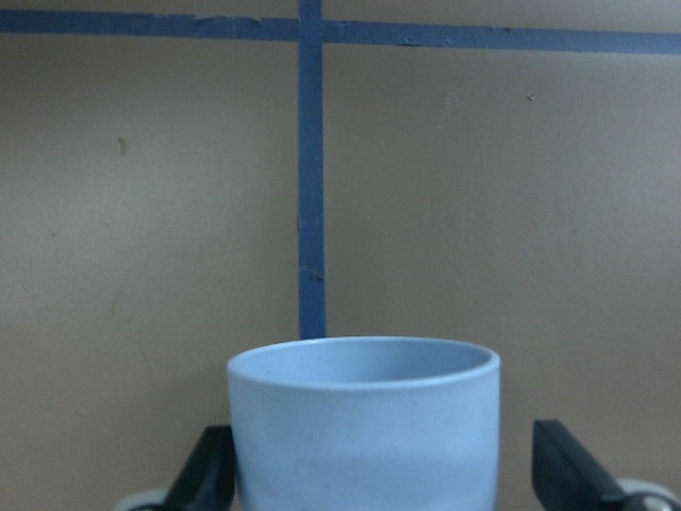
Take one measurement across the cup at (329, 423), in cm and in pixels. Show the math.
Actual size ~ 8.4 cm
Edge pixels: (232, 423), (498, 423)
Apparent size = 498 - 232 = 266 px
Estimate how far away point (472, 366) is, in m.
0.18
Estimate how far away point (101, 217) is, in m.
0.19
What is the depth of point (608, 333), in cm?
19.6
